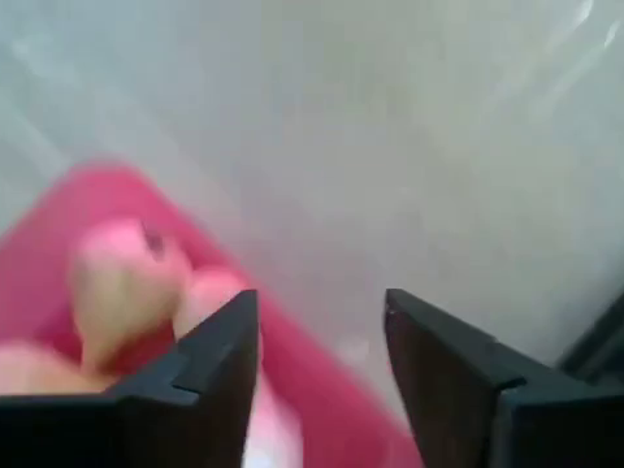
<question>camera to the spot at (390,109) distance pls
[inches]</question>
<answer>8.4 inches</answer>
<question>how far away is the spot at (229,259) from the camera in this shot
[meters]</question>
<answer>0.202 meters</answer>
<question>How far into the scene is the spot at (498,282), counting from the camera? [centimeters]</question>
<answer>21.5 centimeters</answer>
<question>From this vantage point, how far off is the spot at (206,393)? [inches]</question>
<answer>2.3 inches</answer>
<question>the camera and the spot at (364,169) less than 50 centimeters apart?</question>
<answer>yes</answer>
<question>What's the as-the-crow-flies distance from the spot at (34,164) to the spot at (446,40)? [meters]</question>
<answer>0.215 meters</answer>
